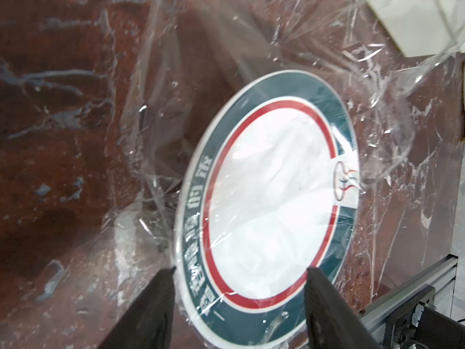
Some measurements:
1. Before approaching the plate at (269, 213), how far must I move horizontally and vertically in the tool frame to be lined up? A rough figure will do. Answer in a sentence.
It's 22 mm right and 35 mm down in the gripper's frame.
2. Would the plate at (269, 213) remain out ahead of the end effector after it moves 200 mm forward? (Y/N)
N.
